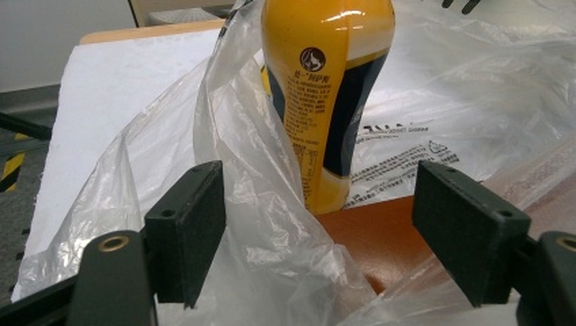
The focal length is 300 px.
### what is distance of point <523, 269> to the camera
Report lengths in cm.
About 6.5 cm.

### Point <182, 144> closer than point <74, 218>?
Nope.

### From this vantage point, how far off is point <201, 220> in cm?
About 7.8 cm.

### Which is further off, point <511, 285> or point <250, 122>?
Point <250, 122>.

